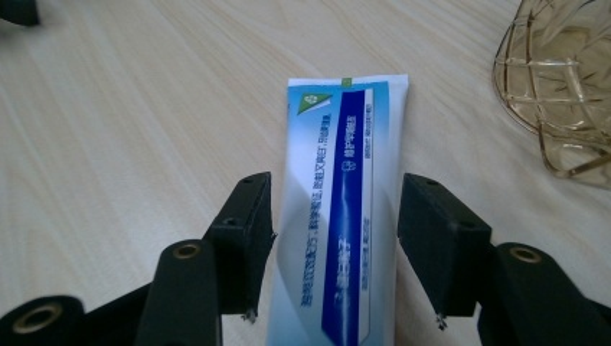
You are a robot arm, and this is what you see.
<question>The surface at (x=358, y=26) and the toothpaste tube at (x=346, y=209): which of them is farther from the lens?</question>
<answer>Probably the surface at (x=358, y=26).</answer>
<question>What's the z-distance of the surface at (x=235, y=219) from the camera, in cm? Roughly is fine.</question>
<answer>7 centimeters, roughly.</answer>
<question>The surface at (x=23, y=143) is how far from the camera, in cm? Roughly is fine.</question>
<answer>Roughly 18 centimeters from the viewpoint.</answer>
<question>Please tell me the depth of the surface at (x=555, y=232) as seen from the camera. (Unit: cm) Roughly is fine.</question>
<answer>Around 12 centimeters.</answer>
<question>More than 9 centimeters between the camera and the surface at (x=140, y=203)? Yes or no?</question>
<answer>yes</answer>
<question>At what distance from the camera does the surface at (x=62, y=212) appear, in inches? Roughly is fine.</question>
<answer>Somewhere near 6 inches.</answer>
